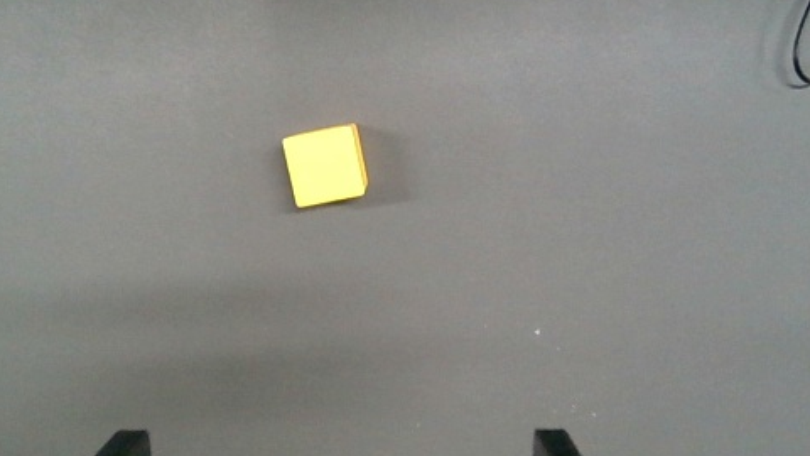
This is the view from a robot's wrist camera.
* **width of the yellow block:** 2.1 inches
